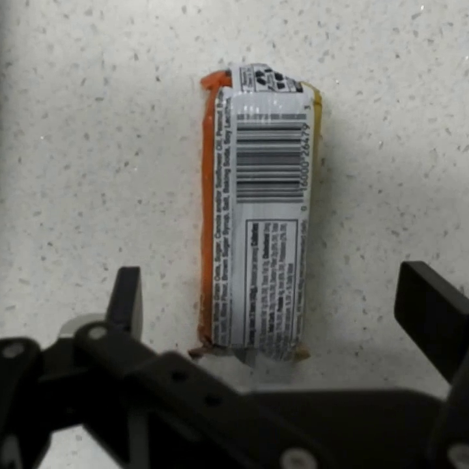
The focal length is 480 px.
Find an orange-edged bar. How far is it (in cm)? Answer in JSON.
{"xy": [261, 215], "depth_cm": 17.4}
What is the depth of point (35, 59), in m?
0.186
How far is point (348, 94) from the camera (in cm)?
19.1
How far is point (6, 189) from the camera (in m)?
0.196
